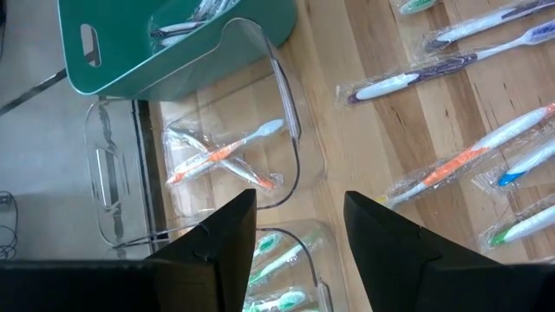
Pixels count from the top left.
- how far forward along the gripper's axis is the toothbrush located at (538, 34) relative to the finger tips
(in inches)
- Approx. 6.1 inches
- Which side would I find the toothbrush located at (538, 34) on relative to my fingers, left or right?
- Right
